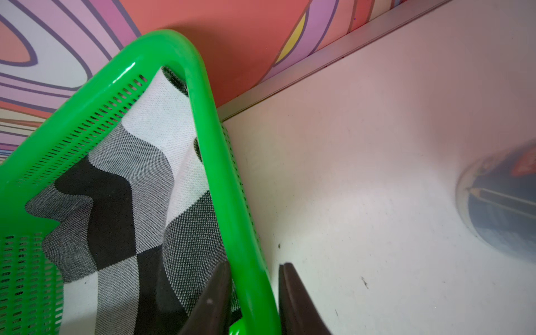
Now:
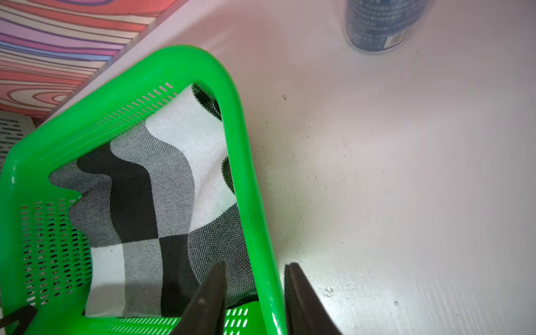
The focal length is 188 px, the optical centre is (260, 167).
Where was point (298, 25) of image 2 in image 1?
[373, 184]
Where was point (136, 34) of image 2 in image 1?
hidden
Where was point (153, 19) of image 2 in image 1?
hidden
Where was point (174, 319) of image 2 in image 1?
out of view
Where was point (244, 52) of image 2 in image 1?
[296, 200]
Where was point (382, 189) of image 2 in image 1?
out of view
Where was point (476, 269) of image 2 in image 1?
out of view
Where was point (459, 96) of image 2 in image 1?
out of view
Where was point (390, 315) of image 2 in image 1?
out of view
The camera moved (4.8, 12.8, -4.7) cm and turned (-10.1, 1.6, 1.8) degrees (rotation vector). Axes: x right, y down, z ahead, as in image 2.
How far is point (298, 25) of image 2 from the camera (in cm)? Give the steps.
Match in image 1: (373, 184)
Lens distortion: small, but non-square pixels can throw off triangulation
Depth by eye ≈ 20.6 cm
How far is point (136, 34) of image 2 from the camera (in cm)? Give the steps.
Match in image 1: hidden, so can't triangulate
Depth by eye ≈ 32.7 cm
